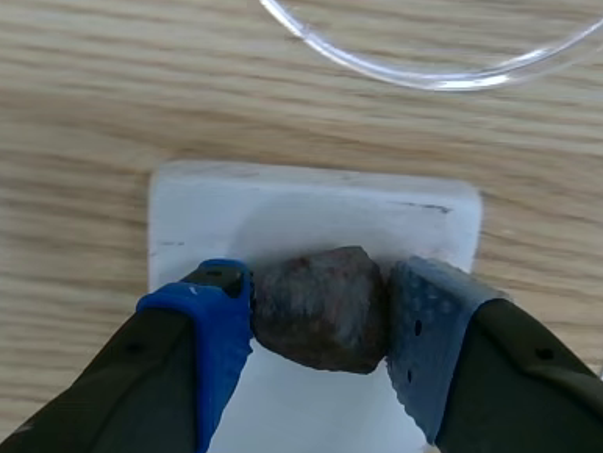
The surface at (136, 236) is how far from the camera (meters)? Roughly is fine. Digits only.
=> 0.12
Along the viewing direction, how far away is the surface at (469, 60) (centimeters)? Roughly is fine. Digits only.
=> 11
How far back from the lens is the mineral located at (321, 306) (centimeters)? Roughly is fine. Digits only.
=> 12
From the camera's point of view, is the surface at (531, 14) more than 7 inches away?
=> no
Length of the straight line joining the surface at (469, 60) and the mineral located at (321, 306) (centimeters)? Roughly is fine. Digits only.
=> 5
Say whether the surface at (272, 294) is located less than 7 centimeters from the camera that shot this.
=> no
